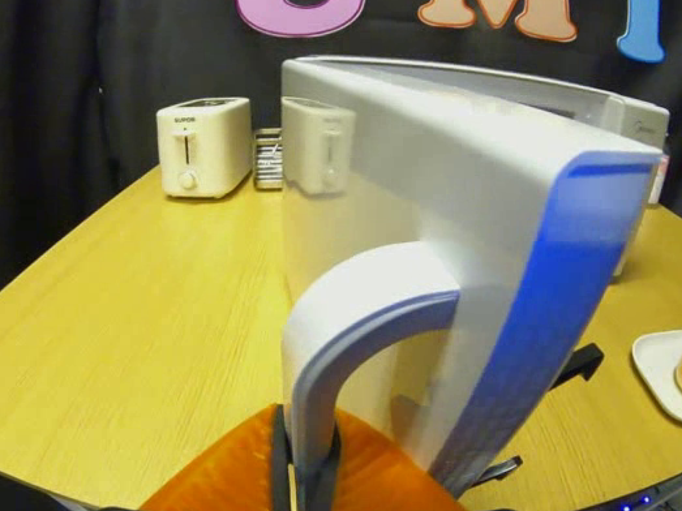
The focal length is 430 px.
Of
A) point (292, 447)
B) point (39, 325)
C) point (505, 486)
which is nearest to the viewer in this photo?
point (292, 447)

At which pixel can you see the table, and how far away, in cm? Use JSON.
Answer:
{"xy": [98, 336], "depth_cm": 30.6}

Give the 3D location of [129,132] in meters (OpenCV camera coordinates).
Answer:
(-0.429, -0.284, 0.736)

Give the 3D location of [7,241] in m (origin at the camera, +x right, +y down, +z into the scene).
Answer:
(-0.535, -0.018, 0.513)

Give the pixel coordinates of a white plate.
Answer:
[664,365]

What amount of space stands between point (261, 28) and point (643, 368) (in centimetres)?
83.8

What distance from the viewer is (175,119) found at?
1.725 ft

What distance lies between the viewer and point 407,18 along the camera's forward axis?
25.59 inches

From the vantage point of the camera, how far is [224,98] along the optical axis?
0.673 meters

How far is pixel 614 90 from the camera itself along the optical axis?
0.681 meters

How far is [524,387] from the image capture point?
0.091 m

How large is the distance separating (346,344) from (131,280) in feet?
1.221

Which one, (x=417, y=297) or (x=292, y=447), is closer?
(x=417, y=297)

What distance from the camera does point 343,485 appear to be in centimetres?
9.6

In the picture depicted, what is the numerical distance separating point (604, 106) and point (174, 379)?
478 millimetres

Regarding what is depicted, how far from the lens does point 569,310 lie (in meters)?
0.078

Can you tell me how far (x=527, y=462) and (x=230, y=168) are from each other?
556mm

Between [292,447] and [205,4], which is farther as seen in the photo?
[205,4]

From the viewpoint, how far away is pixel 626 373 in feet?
0.936
